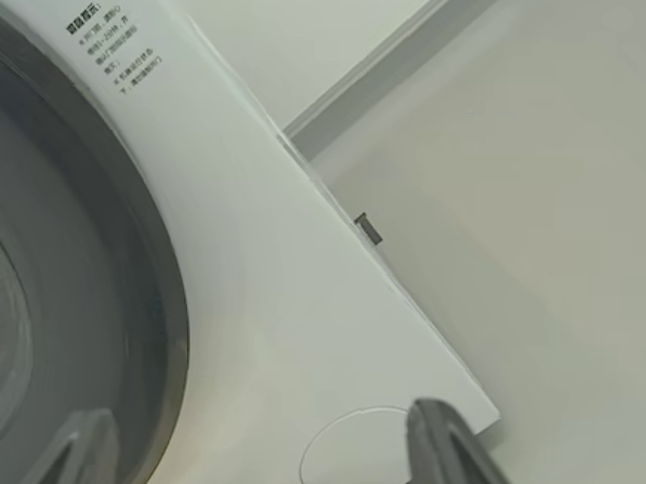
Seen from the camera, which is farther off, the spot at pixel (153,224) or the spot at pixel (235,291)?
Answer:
spot at pixel (235,291)
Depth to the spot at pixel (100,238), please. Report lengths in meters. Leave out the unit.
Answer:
0.395
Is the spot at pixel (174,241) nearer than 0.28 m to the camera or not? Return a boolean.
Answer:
False
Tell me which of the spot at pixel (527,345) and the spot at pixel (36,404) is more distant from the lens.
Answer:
spot at pixel (527,345)
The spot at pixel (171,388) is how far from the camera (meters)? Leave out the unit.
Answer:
0.446
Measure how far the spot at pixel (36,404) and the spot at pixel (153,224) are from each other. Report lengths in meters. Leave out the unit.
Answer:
0.170
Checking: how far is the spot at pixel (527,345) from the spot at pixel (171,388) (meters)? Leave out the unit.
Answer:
0.368
